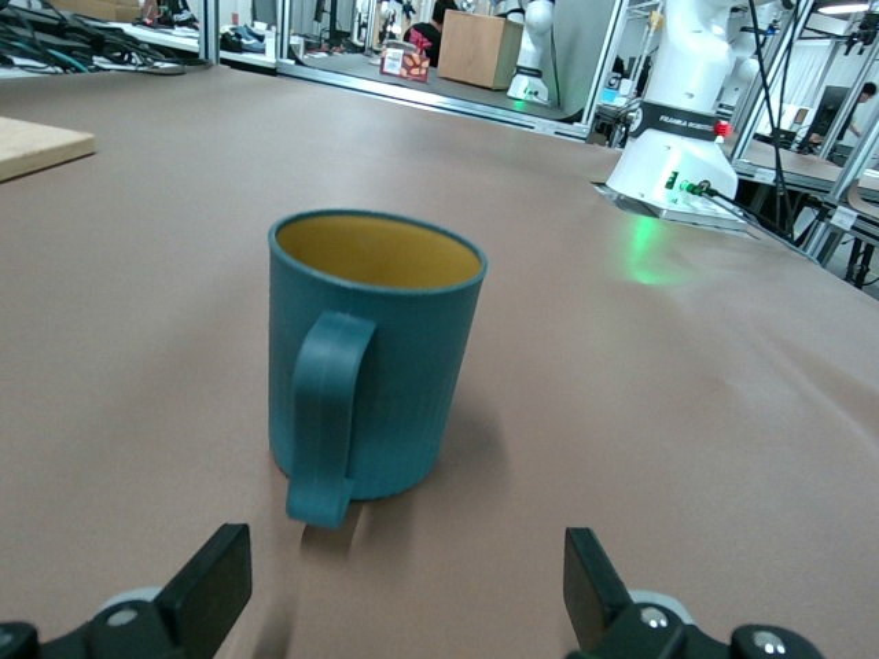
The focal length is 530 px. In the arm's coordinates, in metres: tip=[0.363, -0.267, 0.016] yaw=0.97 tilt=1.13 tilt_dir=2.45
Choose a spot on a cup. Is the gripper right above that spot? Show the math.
Cup: pixel (374, 291)
Going straight down, the gripper lands at: (397, 597)
Gap right in the picture: about -0.022 m
Gap up in the picture: about 0.041 m
Picture right, in the arm's axes = (cos(yaw), sin(yaw)) = (cos(0.97), sin(0.97)) = (0.565, 0.825)
Picture up, in the arm's axes = (-sin(yaw), cos(yaw)) = (-0.825, 0.565)
Move = gap right * picture right + gap up * picture up = -0.022 * (0.565, 0.825) + 0.041 * (-0.825, 0.565) = (-0.046, 0.005) m
New position = tip + move = (0.363, -0.267) + (-0.046, 0.005) = (0.317, -0.262) m
Length of the move = sqrt((-0.046)^2 + 0.005^2) = 0.046 m
Lined up (within 0.02 m)? 0.046 >= 0.02, so no
